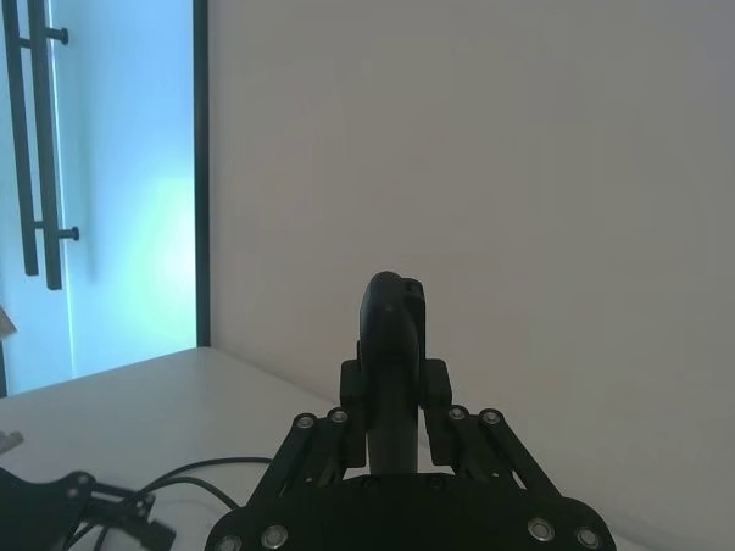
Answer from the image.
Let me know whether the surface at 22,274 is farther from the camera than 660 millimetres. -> Yes.
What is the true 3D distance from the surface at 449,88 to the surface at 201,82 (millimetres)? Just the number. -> 406
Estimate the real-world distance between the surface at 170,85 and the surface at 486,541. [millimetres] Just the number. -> 822
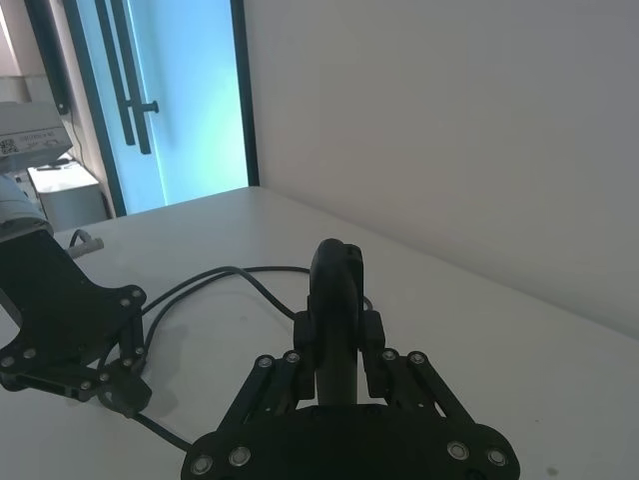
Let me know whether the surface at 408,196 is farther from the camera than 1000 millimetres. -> No.
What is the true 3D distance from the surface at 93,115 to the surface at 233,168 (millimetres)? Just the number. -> 838
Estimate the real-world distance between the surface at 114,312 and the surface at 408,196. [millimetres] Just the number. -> 368
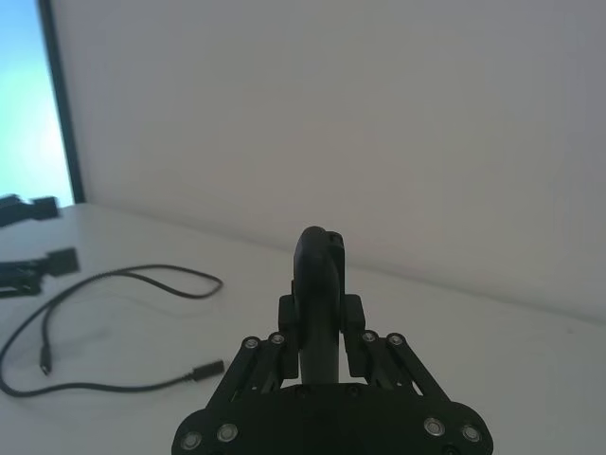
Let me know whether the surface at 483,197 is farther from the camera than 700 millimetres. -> No.
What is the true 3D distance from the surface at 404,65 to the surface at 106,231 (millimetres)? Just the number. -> 477
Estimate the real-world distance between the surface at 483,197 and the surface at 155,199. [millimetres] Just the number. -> 551
